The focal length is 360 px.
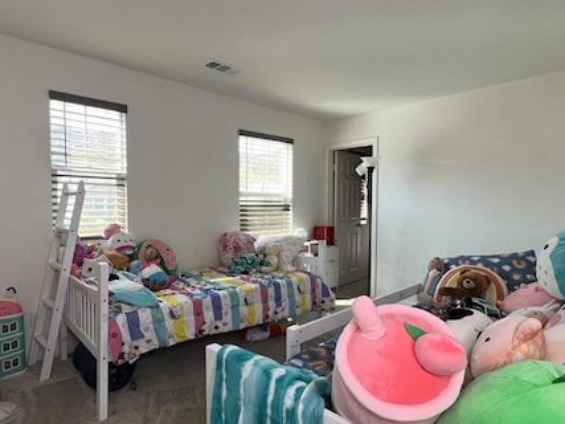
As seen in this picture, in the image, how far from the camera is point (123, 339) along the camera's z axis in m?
2.07

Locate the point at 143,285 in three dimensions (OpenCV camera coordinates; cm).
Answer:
(-98, 52, 254)

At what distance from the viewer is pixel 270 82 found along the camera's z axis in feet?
10.8

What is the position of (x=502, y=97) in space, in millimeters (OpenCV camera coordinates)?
(1985, -1035, 3329)

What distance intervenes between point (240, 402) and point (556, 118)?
3.37 m

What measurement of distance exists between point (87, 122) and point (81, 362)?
1.77 meters

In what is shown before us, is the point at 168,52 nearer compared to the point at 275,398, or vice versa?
the point at 275,398

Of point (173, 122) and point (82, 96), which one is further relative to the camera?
point (173, 122)

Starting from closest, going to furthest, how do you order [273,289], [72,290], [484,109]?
1. [72,290]
2. [273,289]
3. [484,109]

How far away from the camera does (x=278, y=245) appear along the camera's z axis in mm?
3470

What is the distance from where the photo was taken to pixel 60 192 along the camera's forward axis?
2.70 metres

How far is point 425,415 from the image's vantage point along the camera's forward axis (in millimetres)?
798

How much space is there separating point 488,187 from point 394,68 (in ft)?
4.81

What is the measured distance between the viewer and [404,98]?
377 cm

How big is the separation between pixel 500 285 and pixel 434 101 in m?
2.27

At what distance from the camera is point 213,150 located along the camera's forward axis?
3619mm

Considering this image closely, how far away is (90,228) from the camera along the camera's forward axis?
2860 millimetres

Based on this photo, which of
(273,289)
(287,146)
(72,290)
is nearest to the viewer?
(72,290)

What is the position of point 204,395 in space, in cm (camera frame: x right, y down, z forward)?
(-48, 113, 220)

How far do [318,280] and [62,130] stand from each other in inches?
93.5

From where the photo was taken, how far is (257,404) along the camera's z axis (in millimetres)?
1036

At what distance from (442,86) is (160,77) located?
256 cm

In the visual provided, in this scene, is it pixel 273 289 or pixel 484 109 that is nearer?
pixel 273 289
